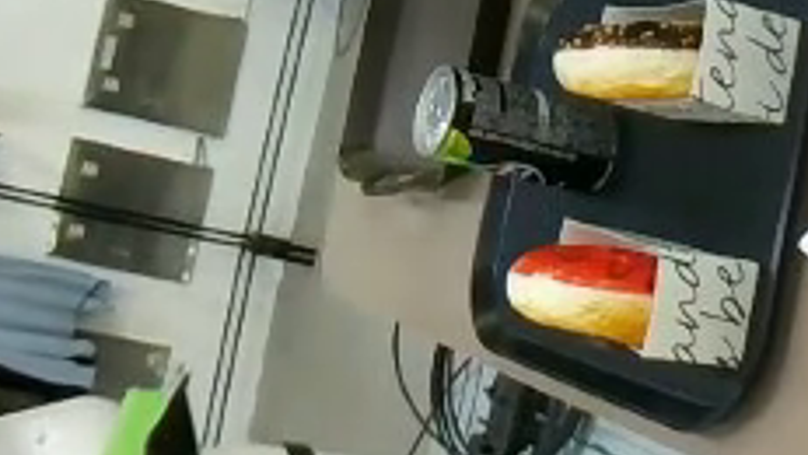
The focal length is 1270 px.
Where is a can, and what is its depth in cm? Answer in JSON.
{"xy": [491, 124], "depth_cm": 69.1}
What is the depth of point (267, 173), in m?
4.382
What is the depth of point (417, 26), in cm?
111.1
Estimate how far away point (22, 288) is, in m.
3.878
